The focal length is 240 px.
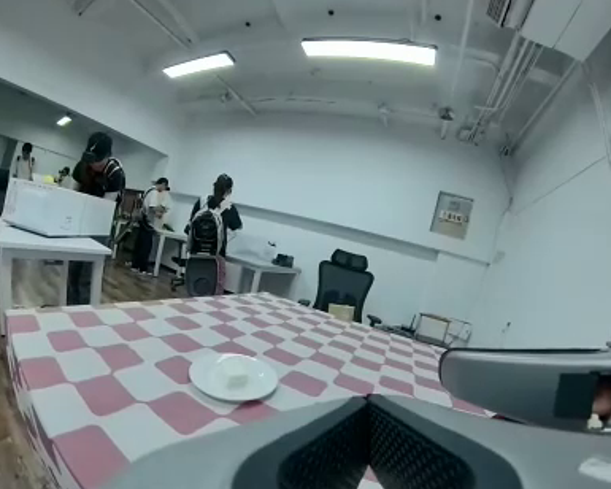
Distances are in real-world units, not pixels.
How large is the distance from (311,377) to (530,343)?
6.028 ft

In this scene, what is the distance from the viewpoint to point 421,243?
272.3 centimetres

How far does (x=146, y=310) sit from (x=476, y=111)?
3441 mm

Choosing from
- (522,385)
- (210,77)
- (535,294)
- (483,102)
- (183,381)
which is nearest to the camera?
(522,385)

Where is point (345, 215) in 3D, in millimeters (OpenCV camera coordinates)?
(511, -394, 3143)

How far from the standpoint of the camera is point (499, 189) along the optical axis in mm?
2413

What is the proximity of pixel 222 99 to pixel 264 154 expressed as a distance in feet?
3.623

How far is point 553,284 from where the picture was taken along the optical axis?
1.135 meters

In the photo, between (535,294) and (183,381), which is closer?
(183,381)

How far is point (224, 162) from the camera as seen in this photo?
13.236 ft

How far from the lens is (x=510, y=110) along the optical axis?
77.13 inches

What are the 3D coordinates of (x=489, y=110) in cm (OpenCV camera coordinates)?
(187.1, -155.1, 198.9)

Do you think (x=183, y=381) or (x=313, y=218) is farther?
(x=313, y=218)

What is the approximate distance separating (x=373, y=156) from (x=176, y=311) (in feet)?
10.125

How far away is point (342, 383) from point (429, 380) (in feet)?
0.882

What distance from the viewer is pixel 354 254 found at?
224.8 centimetres

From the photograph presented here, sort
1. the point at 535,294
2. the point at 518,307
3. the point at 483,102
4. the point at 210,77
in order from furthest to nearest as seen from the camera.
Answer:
1. the point at 210,77
2. the point at 483,102
3. the point at 518,307
4. the point at 535,294

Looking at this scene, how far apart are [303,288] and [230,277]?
123.5cm

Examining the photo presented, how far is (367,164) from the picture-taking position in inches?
122.82

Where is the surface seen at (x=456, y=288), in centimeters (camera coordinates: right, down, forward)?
(181.3, 49.8, 249.3)

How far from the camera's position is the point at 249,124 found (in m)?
3.959

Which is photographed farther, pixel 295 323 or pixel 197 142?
pixel 197 142

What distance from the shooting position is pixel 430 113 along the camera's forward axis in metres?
2.511
